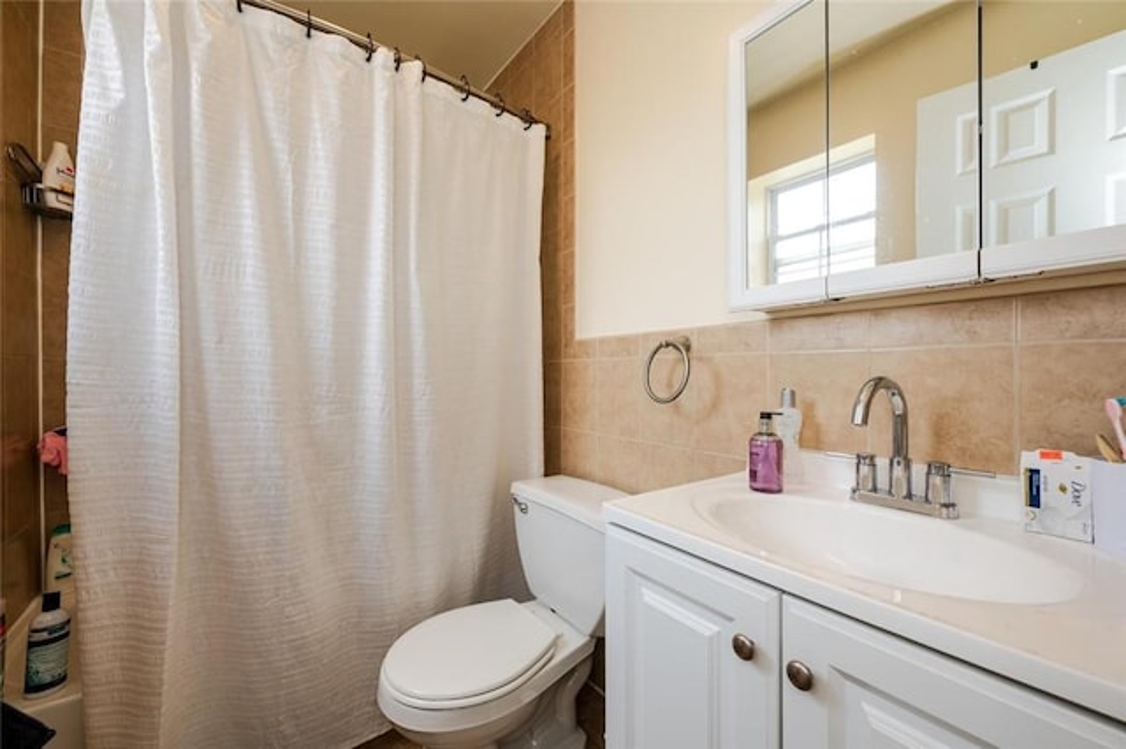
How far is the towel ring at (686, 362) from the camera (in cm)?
115.6
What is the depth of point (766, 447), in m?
0.87
